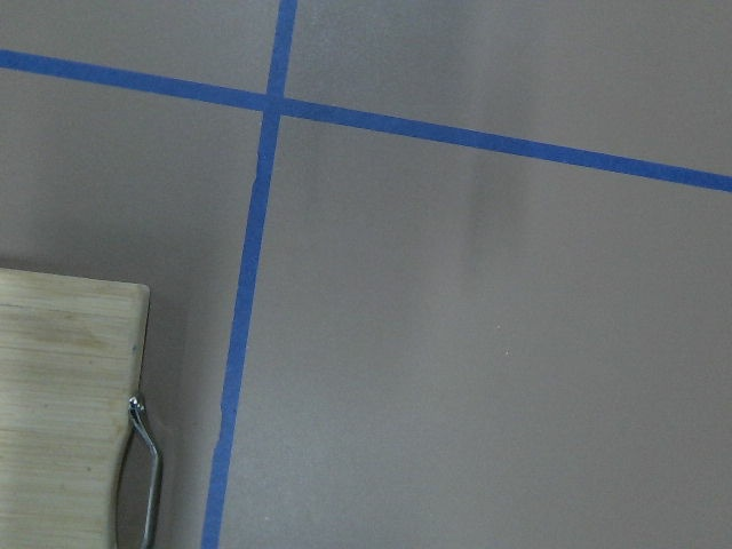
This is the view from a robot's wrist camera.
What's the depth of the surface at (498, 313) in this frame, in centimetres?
About 33.4 centimetres
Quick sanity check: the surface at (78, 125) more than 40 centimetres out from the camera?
No
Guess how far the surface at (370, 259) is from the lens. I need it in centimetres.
About 32.4 centimetres
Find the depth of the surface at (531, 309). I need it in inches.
About 13.2 inches
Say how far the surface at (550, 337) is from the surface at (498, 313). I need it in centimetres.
About 3.8 centimetres
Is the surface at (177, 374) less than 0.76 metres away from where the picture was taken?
Yes
